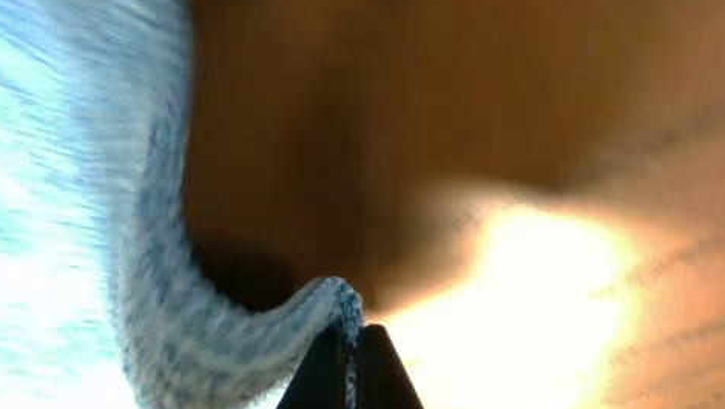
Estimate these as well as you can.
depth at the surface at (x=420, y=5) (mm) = 77
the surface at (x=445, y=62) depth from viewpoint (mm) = 80
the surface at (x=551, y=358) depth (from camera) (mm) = 103
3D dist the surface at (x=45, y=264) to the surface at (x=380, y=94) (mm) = 88
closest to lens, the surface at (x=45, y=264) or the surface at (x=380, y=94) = surface at (x=380, y=94)
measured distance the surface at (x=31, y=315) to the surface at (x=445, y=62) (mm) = 116
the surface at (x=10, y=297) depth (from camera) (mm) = 120
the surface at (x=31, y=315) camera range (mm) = 122
